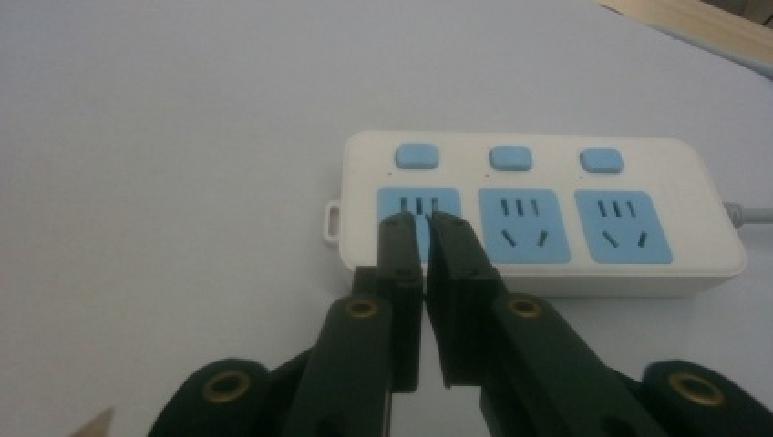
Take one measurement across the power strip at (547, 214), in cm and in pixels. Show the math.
Actual size ≈ 17.5 cm
Opposite edges: (327, 207), (730, 221)
Size in the image = √((730 − 327)² + (221 − 207)²) = 403 px
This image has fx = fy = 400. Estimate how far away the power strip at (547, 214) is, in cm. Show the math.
Depth = focal length × actual size ÷ size in the image = 400 × 17.5 ÷ 403 = 17.4 cm
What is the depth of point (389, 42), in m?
0.25
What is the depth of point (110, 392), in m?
0.15
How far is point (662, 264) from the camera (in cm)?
15.5
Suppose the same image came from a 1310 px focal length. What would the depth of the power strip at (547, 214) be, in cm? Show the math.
Depth = focal length × actual size ÷ size in the image = 1310 × 17.5 ÷ 403 = 56.9 cm
